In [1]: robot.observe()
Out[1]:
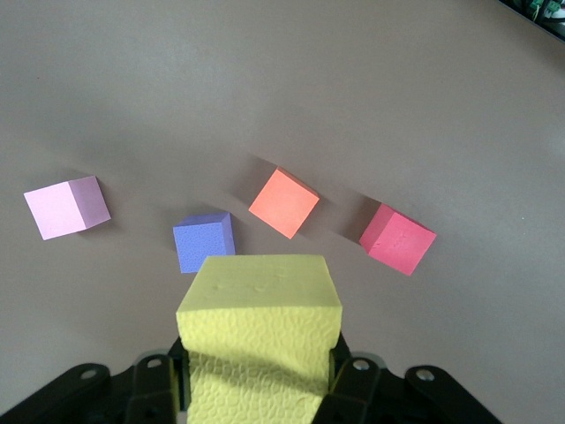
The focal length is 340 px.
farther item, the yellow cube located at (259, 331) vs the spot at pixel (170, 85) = the spot at pixel (170, 85)
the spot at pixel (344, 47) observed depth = 42cm
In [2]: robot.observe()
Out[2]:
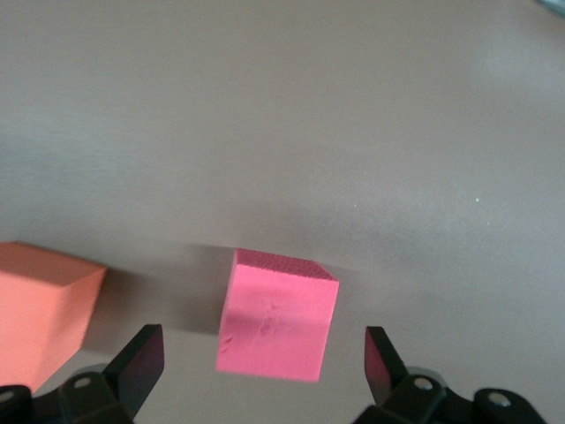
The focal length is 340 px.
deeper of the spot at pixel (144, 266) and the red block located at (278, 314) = the spot at pixel (144, 266)
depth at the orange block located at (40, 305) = 17cm
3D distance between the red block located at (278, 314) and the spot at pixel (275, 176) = 10cm
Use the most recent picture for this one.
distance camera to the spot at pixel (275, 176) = 25cm
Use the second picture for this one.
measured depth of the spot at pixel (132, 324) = 24cm
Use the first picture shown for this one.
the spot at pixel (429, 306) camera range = 49cm
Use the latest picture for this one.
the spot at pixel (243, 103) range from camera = 24cm
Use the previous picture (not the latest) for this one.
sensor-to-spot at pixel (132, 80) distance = 44cm
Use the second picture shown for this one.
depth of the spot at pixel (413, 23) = 25cm
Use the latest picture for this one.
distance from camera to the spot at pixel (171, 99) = 23cm
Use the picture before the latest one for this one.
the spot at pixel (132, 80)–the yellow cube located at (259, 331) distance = 42cm
